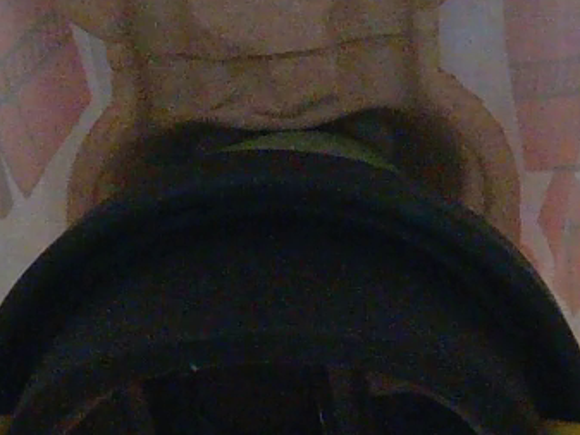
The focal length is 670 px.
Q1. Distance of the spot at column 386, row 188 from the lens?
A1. 87 millimetres

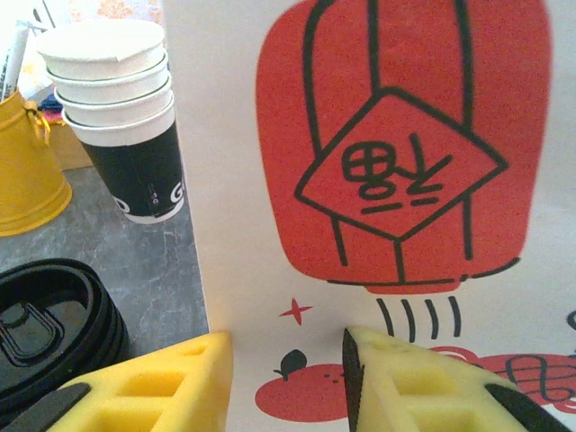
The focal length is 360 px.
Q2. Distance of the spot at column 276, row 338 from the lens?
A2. 92 millimetres

